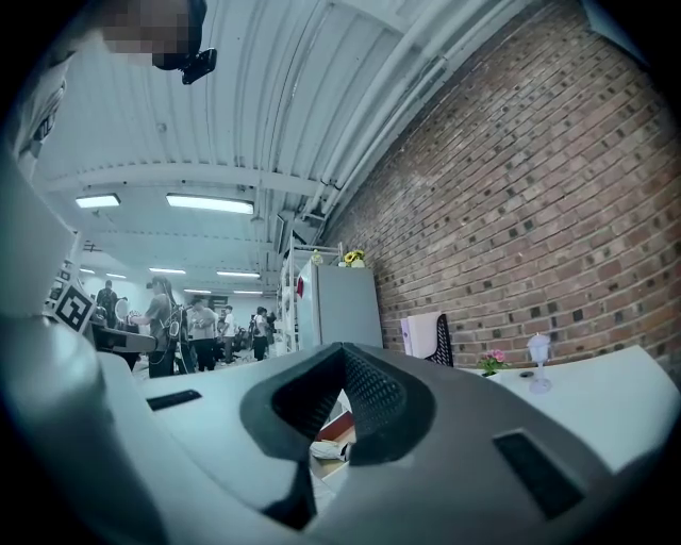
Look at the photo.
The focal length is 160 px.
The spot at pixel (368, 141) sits 124.2 centimetres from the camera.
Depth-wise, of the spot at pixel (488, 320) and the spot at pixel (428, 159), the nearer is the spot at pixel (488, 320).
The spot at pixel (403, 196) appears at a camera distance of 117.4 centimetres.
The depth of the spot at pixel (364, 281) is 131.1 centimetres.
